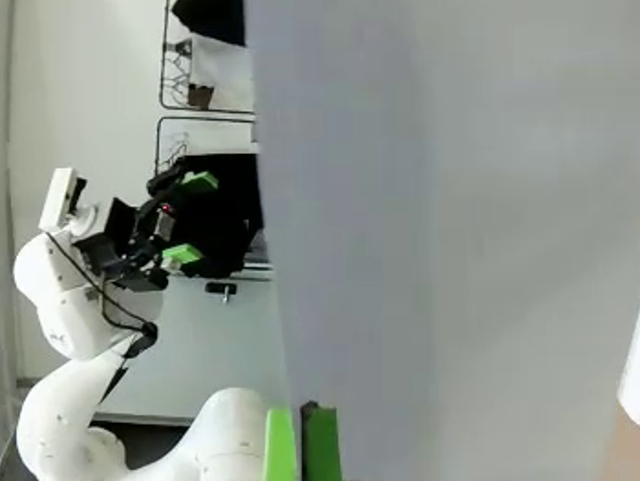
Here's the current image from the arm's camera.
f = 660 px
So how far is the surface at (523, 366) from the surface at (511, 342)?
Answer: around 0.010 m
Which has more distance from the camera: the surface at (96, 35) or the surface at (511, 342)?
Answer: the surface at (96, 35)
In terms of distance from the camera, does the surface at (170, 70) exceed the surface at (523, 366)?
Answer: yes
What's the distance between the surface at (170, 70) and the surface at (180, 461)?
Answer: around 3.662 m
